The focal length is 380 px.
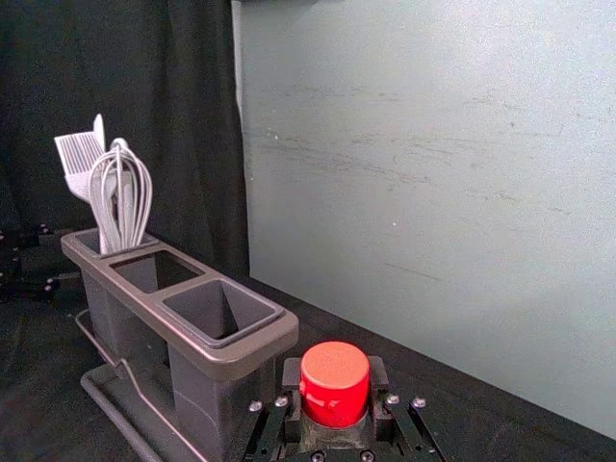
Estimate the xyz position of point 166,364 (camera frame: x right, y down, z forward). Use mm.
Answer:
(-143, 134, 383)

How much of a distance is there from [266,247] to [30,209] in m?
0.527

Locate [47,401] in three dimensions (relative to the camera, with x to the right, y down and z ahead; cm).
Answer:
(-24.7, 16.2, 35.7)

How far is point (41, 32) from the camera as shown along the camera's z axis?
27.15 inches

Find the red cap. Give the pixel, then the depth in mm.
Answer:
(334, 383), 126 mm

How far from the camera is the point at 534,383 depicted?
26.37 inches

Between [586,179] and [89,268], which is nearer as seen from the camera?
[89,268]

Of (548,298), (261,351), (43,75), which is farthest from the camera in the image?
(43,75)

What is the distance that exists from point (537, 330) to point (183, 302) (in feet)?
2.070

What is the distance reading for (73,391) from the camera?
1.213 ft

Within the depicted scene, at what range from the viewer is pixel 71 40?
0.719 metres

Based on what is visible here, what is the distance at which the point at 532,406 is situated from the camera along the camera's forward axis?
376mm

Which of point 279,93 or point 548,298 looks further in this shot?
point 279,93

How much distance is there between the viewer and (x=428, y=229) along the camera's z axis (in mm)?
720

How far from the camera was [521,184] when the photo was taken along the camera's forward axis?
0.602 meters

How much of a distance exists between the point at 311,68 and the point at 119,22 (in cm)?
39.7

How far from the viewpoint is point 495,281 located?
2.185 ft

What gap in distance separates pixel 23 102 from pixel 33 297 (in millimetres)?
514
